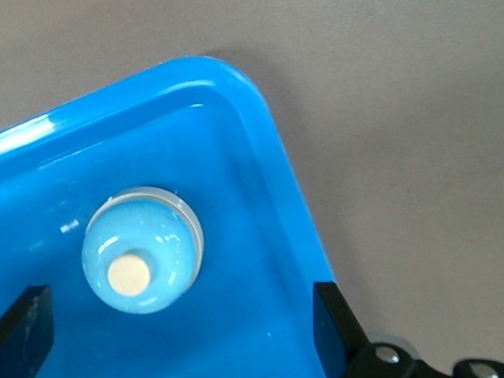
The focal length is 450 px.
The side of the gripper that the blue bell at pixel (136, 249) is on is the left.
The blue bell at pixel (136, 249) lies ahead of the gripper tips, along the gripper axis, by 5cm.
